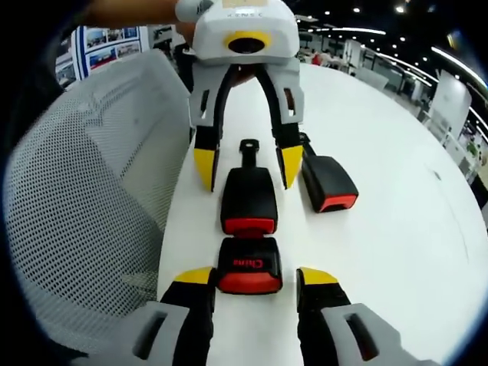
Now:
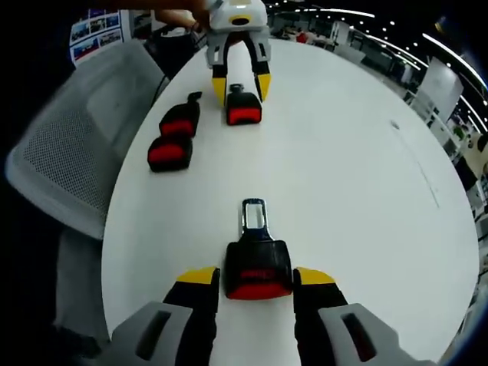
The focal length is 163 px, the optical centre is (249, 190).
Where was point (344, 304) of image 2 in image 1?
on the gripper
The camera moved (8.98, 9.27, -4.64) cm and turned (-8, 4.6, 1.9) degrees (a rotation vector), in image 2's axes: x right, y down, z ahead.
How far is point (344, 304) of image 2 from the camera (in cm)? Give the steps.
Match in image 1: it moves with the camera, so can't triangulate
Estimated depth ≈ 5.7 cm
